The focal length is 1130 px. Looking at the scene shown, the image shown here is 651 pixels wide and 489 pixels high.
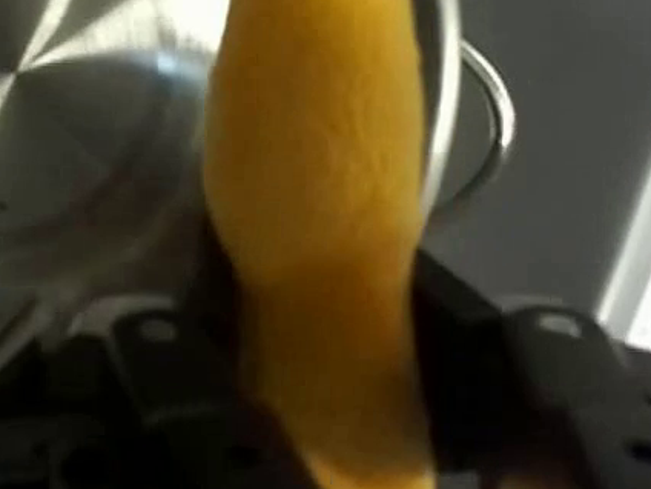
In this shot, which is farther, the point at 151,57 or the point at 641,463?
the point at 151,57

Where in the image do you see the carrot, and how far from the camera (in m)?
(317, 60), 0.146 m

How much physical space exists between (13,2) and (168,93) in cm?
4.6

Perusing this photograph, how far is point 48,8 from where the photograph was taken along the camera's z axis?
0.759ft

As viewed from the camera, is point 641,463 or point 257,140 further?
point 257,140

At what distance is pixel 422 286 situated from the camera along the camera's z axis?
152 millimetres

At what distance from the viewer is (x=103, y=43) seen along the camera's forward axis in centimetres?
24.3

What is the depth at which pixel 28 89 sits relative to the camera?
0.235 metres

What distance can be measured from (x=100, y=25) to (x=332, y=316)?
0.123 meters

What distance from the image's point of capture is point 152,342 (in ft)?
0.396

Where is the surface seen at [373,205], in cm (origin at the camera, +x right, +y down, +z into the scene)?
(0.6, -0.5, 14.6)

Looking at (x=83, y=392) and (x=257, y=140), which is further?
(x=257, y=140)

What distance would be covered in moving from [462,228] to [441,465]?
164mm

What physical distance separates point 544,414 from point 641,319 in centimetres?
19.2

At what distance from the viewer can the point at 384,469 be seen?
0.142 metres

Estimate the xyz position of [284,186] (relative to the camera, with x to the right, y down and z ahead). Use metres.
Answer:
(-0.005, -0.007, 0.145)

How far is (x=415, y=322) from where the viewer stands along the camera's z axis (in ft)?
0.498

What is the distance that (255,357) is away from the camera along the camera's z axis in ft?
0.472
